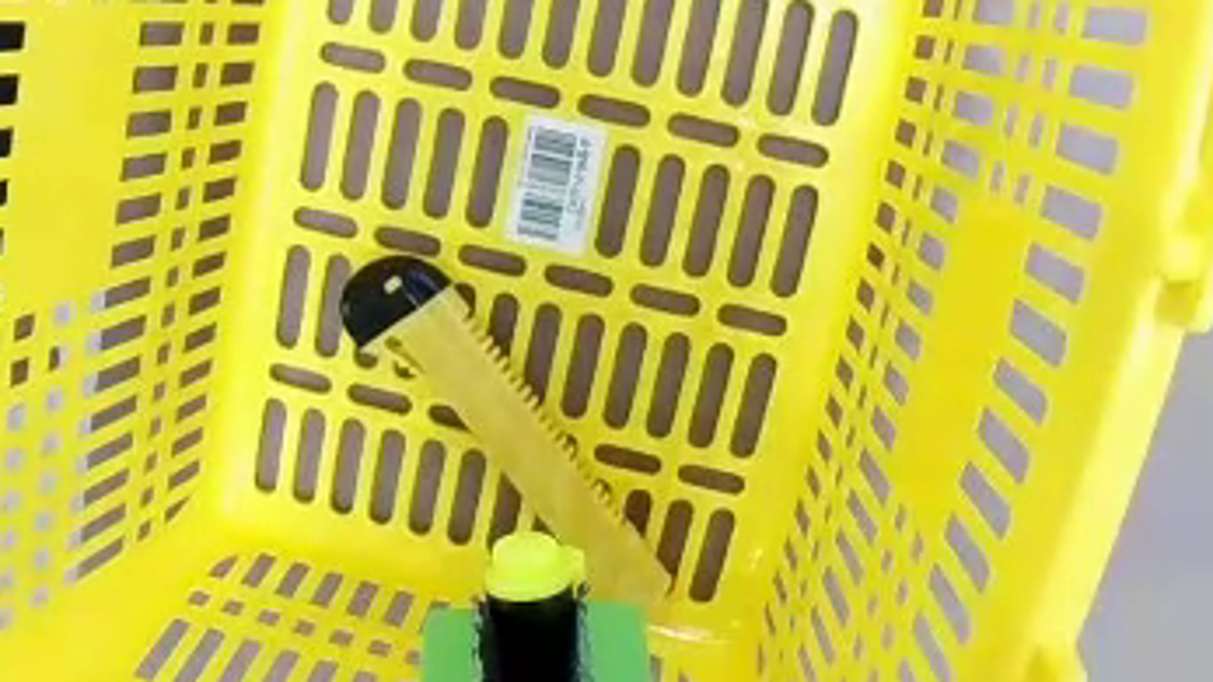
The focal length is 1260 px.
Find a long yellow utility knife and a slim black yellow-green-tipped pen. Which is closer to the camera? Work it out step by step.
Long yellow utility knife: pixel (508, 452), depth ≈ 40.0 cm
Slim black yellow-green-tipped pen: pixel (533, 575), depth ≈ 14.3 cm
Compare the depths: 14.3 < 40.0
Answer: slim black yellow-green-tipped pen
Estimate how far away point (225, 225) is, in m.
0.399
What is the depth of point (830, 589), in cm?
33.8
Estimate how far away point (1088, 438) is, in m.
0.205
